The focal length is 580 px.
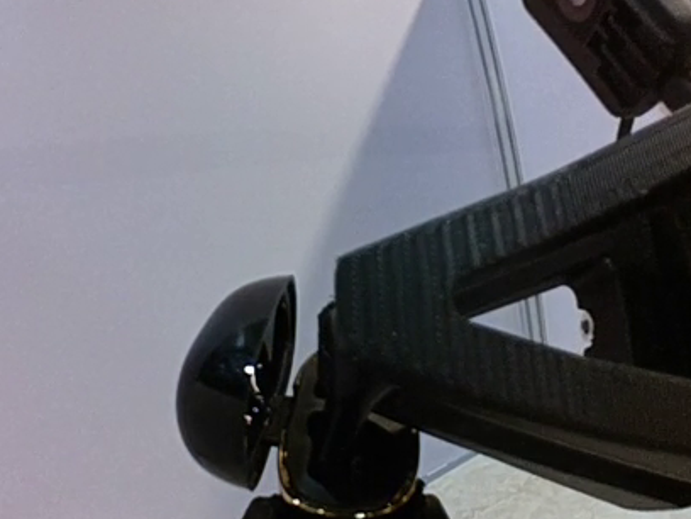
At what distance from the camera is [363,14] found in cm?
82.0

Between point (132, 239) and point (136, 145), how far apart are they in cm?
10.6

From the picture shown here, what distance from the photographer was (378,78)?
830 mm

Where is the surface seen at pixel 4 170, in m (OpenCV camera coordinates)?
(-0.351, -0.087, 0.517)

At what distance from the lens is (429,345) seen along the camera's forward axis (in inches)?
2.74

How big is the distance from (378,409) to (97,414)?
1.851ft

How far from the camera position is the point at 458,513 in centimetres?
67.6

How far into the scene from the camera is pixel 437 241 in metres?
0.074

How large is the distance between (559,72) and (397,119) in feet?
0.984

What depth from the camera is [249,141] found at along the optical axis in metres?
0.694

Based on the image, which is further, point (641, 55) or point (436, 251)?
point (641, 55)

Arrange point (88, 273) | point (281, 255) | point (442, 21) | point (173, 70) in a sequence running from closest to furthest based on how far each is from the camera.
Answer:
point (88, 273), point (173, 70), point (281, 255), point (442, 21)

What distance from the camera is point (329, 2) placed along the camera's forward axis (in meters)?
0.780

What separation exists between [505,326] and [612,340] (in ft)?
2.955

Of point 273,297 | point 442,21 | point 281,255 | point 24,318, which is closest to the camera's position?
point 273,297

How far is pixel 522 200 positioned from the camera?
2.96 inches

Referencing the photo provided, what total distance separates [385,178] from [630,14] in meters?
0.712

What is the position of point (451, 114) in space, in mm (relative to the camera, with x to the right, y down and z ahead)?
(175, -238, 922)

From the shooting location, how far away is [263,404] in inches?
3.25

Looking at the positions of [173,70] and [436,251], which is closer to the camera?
[436,251]

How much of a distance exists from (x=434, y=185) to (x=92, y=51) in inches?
21.10

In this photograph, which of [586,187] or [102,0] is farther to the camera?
[102,0]

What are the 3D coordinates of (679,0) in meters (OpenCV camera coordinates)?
(0.074, -0.056, 0.104)
